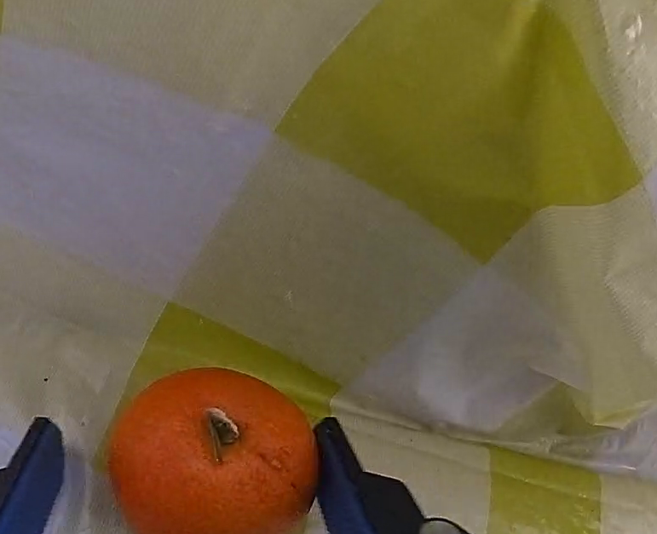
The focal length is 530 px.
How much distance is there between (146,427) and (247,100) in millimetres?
66

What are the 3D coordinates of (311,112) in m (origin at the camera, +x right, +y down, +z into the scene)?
(-0.002, -0.028, 0.093)

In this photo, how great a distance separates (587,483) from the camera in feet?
0.552

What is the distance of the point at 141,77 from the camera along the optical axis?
3.43 inches

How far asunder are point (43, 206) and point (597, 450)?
196 mm

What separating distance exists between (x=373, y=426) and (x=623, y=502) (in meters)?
0.117

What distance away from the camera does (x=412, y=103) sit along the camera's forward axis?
0.290ft

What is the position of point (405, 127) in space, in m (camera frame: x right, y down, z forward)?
(0.015, -0.025, 0.093)

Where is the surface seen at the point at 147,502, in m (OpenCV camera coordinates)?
(-0.033, 0.046, 0.091)

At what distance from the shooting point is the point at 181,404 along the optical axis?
0.099 meters

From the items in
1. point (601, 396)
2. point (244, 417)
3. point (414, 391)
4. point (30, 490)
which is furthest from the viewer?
point (414, 391)

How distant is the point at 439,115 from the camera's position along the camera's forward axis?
0.293 feet

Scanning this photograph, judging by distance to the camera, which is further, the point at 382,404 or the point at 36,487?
the point at 382,404

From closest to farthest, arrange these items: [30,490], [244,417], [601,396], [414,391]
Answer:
1. [30,490]
2. [244,417]
3. [601,396]
4. [414,391]

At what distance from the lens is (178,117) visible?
0.312 feet

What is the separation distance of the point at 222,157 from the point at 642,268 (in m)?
0.088

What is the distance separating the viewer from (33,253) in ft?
0.402

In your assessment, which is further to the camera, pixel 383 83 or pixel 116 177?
pixel 116 177

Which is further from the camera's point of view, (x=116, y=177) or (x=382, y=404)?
(x=382, y=404)

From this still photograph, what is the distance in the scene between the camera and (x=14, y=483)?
2.95 inches

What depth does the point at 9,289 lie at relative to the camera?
0.411ft

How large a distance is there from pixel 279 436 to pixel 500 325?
0.063 metres
